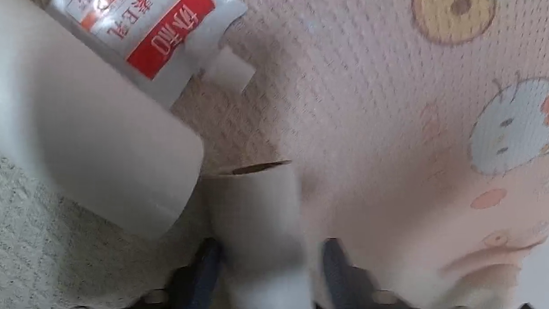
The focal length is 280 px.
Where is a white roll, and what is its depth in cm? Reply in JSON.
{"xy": [254, 204], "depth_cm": 11.0}
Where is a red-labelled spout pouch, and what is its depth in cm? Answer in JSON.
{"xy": [140, 1], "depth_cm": 8.3}
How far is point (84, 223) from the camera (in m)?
0.09
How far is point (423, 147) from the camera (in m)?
0.21
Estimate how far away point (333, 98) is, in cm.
15.6
